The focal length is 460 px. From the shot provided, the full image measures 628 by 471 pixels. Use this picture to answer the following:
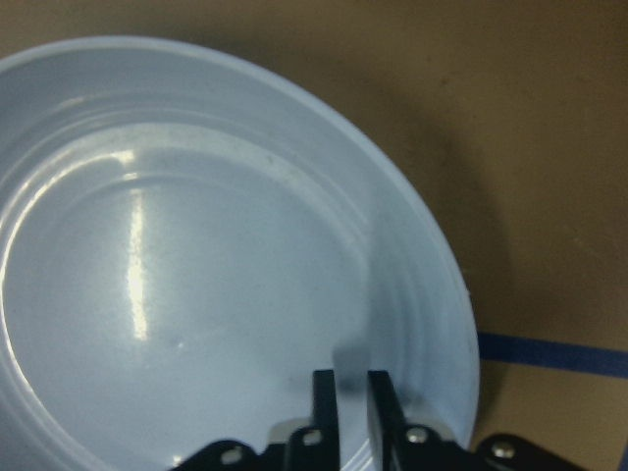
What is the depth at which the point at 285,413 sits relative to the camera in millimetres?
165

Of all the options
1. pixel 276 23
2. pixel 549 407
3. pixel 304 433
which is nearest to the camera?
pixel 304 433

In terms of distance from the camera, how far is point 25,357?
16.7cm

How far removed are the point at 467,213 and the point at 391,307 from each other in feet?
0.126

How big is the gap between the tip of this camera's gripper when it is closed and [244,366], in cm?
3.9

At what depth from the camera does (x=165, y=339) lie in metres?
0.161

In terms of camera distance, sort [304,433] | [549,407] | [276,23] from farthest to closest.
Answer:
[549,407], [276,23], [304,433]

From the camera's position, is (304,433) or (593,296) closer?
(304,433)

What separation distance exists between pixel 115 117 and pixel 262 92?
47 mm

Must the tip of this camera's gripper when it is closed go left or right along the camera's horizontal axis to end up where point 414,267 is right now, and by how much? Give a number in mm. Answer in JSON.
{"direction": "right", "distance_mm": 19}

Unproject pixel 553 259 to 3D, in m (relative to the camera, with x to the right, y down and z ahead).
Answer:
(0.075, 0.008, 0.143)

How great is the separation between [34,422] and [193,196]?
11.1 cm

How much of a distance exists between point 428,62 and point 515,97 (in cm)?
2.7

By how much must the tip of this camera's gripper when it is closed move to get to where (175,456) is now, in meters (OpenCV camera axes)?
(-0.065, 0.026, 0.013)

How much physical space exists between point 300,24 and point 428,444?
0.393 feet

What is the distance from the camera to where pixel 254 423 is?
6.56 inches

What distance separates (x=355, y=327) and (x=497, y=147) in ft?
0.235

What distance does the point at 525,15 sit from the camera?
0.127 m

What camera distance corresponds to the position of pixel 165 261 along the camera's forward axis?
153mm

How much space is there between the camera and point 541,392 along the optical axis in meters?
0.156

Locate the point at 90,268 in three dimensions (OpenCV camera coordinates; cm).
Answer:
(-7.7, 1.1, 15.6)

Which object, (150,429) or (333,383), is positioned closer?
(333,383)

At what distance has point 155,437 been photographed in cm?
17.2

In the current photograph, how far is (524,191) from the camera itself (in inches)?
5.47

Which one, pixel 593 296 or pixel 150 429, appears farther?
pixel 150 429

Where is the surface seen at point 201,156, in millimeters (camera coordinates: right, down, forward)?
(-36, -25, 142)

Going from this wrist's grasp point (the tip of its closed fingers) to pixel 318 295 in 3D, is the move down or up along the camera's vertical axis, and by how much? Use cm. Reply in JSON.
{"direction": "up", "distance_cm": 3.8}
